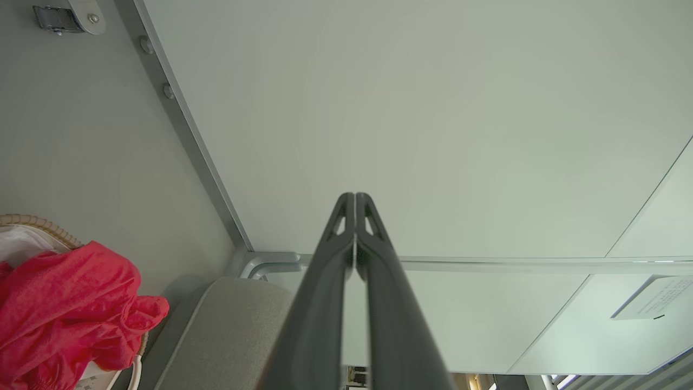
Find the real distance, not the image one, between the point at (359, 151) and the red garment at (65, 309). I need it in mm. Digits only.
Answer:
556
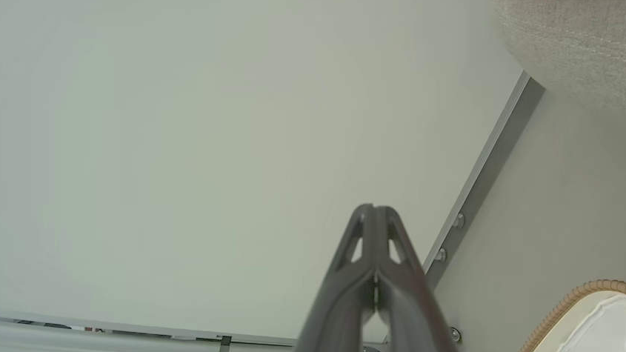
Find the real distance, not the image one, between the point at (433, 75) and the point at (287, 316). I need it in mm. Digits only.
Answer:
642
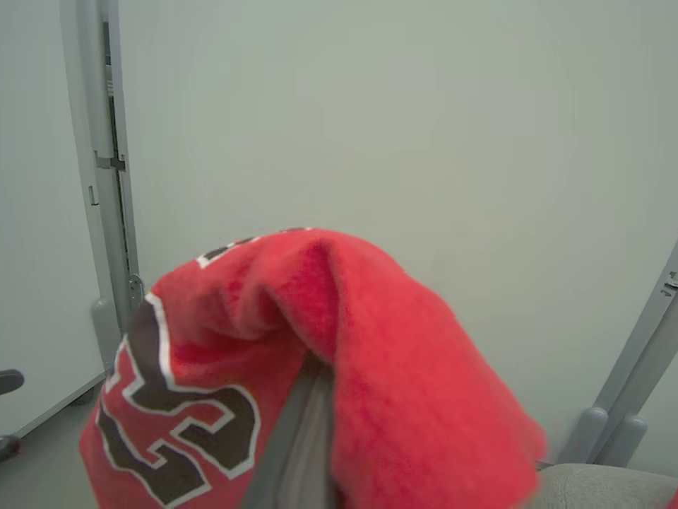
Find the real distance, not the image one, between the point at (572, 252) and the seat at (595, 483). I need it in mm. Digits only.
Answer:
317
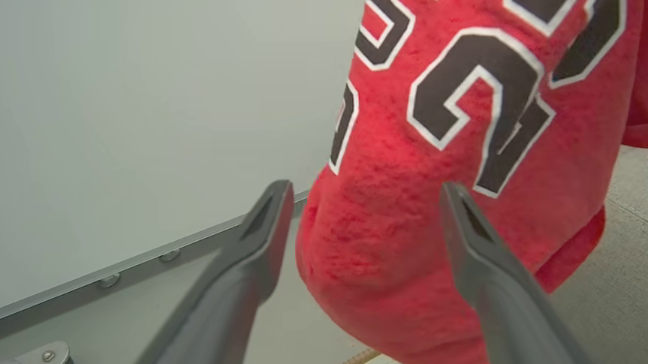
Find the real distance, not the image one, between the point at (233, 114) and the point at (634, 303). I need it in mm. Digits only.
Answer:
581
